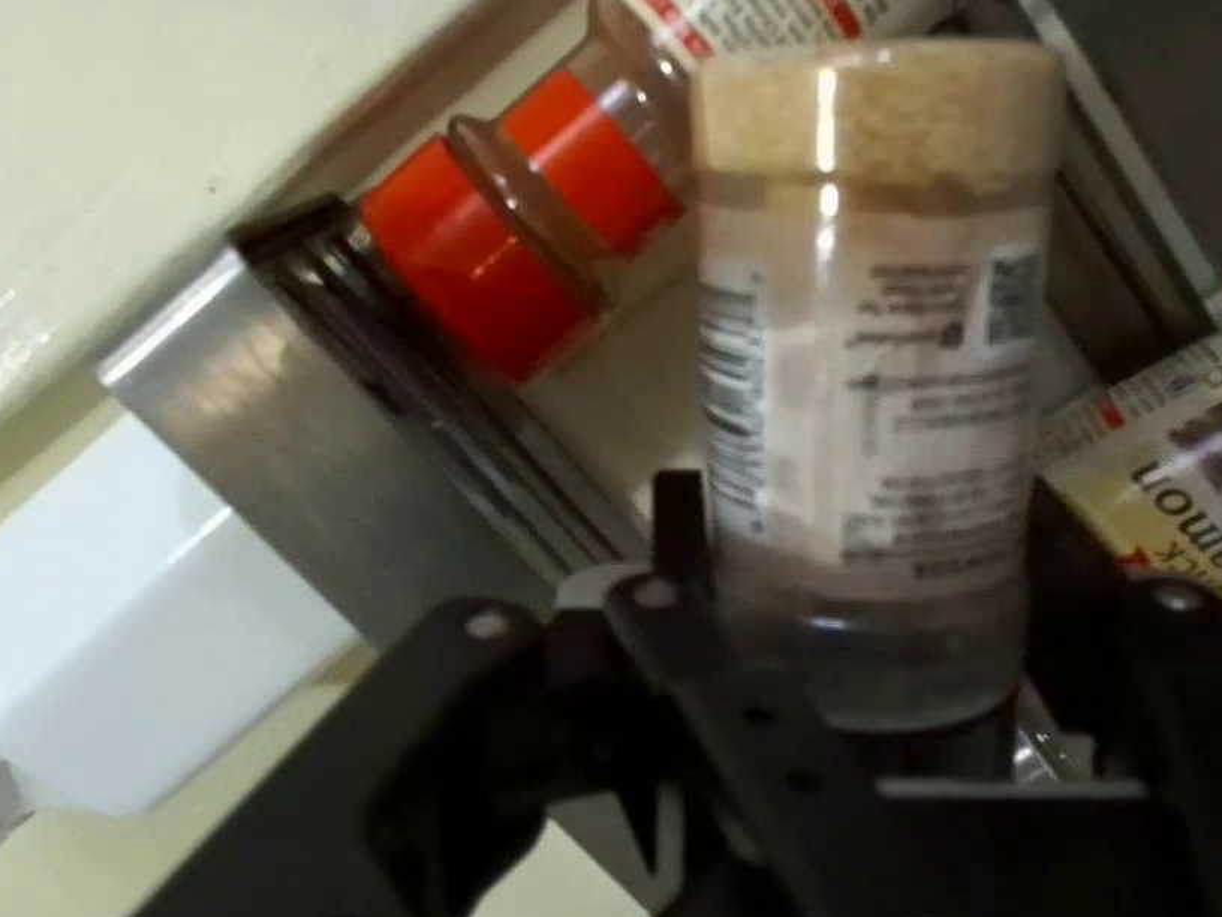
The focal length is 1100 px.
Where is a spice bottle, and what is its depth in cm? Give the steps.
Position in the image: (878, 147)
Opposite edges: (879, 45), (879, 730)
Apparent size = 730 - 45 = 685 px
True size: about 8.0 cm
Depth = focal length * true size / apparent size = 1100 * 8.0 / 685 = 12.8 cm
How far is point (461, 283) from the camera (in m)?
0.178
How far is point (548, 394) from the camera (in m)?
0.236
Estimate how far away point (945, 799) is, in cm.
9.5
